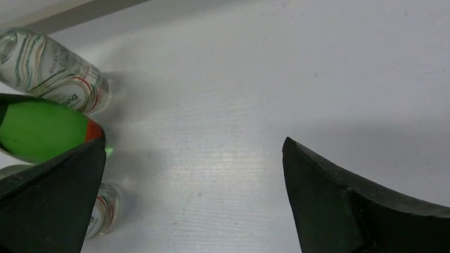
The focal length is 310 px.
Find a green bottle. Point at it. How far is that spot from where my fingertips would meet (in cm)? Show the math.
Where the fingertips would meet: pixel (192, 148), depth ≈ 14.9 cm
Green bottle: pixel (34, 129), depth ≈ 27.7 cm
Ahead = object depth − fingertip depth = 27.7 − 14.9 = 12.8 cm
Right of the fingertips ≈ -14.6 cm
Down from the fingertips ≈ -0.1 cm
Total distance = √(ahead² + right² + down²) = √(12.8² + (-14.6)² + (-0.1)²) = 19.4 cm
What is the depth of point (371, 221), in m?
0.070
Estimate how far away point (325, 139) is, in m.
0.277
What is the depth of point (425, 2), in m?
0.281
